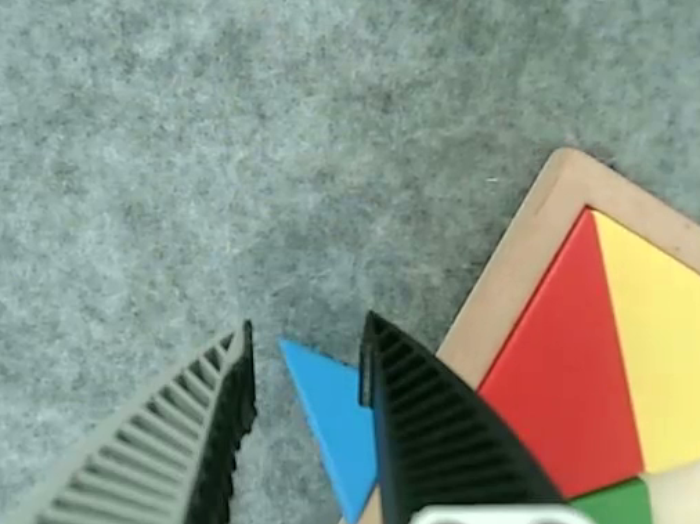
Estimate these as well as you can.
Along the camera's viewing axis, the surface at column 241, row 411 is 0.11 m out.
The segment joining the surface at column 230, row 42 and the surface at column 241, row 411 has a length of 0.08 m.
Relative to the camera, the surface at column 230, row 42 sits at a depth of 0.14 m.
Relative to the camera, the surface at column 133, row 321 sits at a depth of 0.14 m.
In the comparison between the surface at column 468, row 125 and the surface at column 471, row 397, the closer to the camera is the surface at column 471, row 397.
